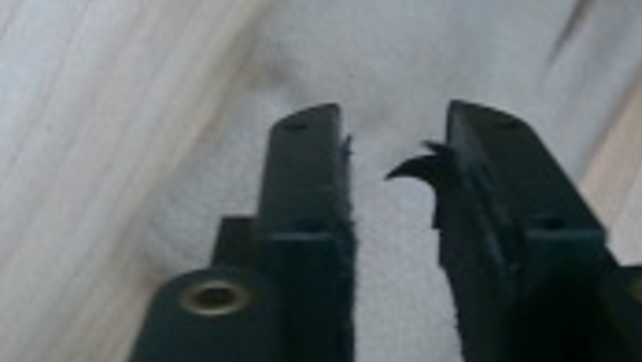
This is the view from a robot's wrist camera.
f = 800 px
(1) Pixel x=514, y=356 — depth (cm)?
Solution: ~8.3 cm
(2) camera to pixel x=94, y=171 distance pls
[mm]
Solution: ~197 mm
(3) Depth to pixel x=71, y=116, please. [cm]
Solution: ~20.1 cm
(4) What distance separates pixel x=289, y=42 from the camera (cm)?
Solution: ~18.5 cm
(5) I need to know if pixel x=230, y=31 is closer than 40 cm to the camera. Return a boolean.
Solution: true
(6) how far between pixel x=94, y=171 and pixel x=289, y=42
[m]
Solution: ~0.058 m
